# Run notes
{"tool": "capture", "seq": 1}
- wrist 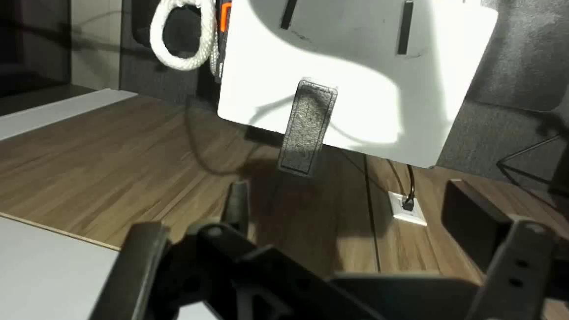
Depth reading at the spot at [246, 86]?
47.9 centimeters.
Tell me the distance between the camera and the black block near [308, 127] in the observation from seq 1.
45.3 centimeters.
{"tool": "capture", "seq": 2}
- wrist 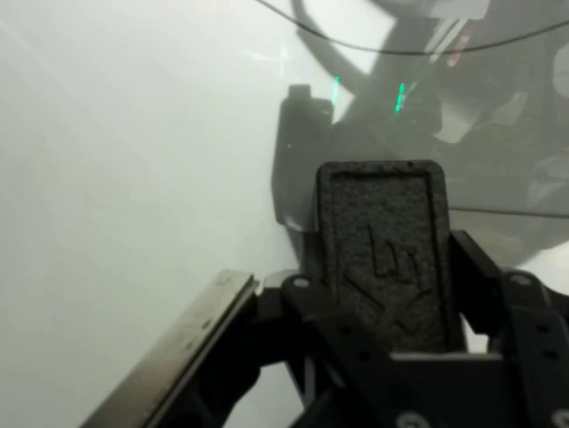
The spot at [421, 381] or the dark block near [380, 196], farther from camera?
The dark block near [380, 196].
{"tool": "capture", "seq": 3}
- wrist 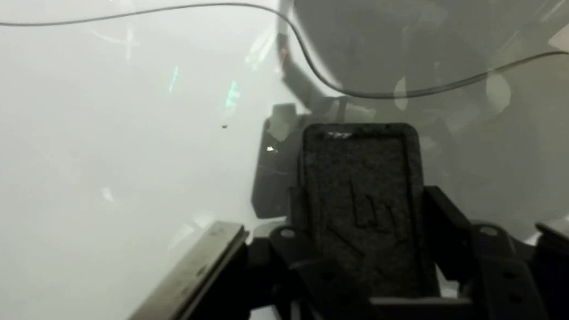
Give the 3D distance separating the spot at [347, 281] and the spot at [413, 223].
7.0 centimeters.
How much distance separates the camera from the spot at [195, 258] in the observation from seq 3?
10.8 centimeters.
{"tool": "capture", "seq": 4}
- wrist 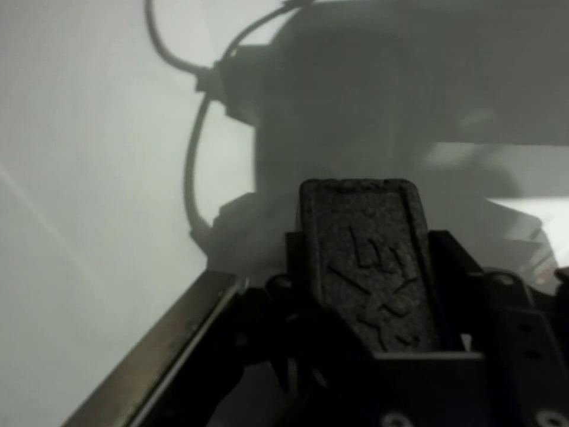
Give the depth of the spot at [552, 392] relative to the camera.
7.4 centimeters.
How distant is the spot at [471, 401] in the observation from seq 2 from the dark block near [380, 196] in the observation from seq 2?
9.1 centimeters.
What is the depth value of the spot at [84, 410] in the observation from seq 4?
8.0 centimeters.
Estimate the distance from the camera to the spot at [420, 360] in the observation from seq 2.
9.4 centimeters.
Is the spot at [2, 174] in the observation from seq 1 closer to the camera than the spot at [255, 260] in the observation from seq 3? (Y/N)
N.
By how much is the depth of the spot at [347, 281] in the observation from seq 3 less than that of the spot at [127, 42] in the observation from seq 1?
135.8 centimeters.
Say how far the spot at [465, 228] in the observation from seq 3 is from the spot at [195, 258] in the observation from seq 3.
8.5 centimeters.
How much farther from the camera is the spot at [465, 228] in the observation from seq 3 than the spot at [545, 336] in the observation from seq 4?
3.5 centimeters.
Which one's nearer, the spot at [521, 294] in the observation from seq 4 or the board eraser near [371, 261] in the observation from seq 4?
The spot at [521, 294] in the observation from seq 4.
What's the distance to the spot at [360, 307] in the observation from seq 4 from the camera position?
14.8 centimeters.
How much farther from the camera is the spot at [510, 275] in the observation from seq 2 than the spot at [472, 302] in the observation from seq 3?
2.7 centimeters.
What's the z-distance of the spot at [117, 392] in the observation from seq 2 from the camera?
8.5 centimeters.
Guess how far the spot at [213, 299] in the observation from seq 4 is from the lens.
11.2 centimeters.
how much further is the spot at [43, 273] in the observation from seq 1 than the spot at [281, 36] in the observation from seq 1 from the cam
8.7 centimeters.
